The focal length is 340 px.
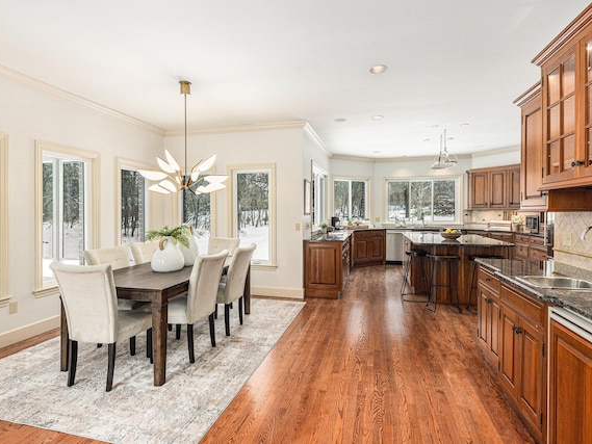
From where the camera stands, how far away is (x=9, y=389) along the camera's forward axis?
8.27 ft

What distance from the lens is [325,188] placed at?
26.0ft

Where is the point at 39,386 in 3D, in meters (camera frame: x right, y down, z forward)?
(-1.95, 1.25, 2.57)

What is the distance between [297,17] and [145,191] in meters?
4.02

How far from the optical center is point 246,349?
3.30m

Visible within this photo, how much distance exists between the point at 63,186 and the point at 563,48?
4.96 meters

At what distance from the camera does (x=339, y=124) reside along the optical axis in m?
5.31

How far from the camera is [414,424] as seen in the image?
216 cm

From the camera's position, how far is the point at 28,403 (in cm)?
234

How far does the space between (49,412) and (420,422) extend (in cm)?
243

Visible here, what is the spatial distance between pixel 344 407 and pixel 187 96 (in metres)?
3.60

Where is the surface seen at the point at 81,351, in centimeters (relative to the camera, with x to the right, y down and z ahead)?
(-201, 122, 318)

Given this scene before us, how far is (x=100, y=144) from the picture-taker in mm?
4449

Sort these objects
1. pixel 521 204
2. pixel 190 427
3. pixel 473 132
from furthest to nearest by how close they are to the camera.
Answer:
pixel 473 132 > pixel 521 204 > pixel 190 427

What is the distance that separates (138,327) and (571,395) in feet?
9.12

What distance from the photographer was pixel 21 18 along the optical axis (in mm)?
2374

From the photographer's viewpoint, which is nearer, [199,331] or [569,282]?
[569,282]

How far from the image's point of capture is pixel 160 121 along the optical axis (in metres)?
5.07

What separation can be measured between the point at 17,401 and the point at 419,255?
188 inches

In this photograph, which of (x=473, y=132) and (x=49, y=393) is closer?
(x=49, y=393)

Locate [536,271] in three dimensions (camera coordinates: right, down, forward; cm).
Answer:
(178, 37, 255)

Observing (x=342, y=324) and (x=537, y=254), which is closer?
(x=342, y=324)

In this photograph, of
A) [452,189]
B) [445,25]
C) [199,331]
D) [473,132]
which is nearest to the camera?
[445,25]
